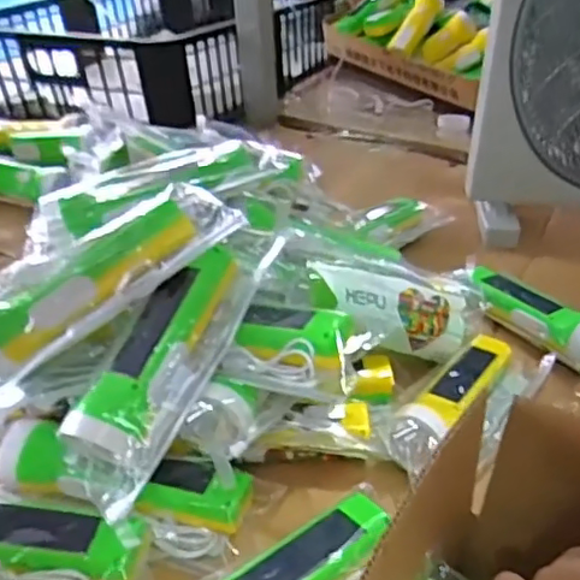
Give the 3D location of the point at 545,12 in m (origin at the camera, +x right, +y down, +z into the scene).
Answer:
(0.262, -0.279, 0.719)

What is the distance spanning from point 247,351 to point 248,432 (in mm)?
58

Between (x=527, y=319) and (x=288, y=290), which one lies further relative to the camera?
(x=527, y=319)

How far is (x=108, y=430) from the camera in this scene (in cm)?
45.6

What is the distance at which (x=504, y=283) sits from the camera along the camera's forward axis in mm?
698

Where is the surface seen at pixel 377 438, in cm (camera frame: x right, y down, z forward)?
(6.7, 11.4, 51.6)

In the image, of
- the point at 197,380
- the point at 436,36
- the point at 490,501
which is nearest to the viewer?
the point at 490,501

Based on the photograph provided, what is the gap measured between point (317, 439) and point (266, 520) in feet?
0.234

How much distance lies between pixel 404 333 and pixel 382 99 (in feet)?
2.480

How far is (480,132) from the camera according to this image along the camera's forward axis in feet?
2.656

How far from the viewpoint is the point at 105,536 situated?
440 mm

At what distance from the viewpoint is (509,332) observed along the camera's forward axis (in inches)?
26.37

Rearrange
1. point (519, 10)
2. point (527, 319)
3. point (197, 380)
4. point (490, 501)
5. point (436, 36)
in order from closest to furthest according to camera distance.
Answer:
point (490, 501) → point (197, 380) → point (527, 319) → point (519, 10) → point (436, 36)

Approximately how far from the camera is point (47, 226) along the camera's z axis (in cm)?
59.9

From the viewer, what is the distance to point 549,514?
0.328 m

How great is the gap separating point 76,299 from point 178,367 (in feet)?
0.281

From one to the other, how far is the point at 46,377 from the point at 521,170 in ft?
1.886

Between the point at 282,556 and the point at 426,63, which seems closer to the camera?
the point at 282,556

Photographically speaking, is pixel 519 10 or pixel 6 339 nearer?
pixel 6 339

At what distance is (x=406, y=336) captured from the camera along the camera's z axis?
581mm

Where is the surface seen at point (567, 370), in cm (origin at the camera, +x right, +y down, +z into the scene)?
(26.2, 7.4, 61.7)

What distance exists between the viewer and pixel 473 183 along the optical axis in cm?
84.6

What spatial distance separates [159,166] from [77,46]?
1.796ft
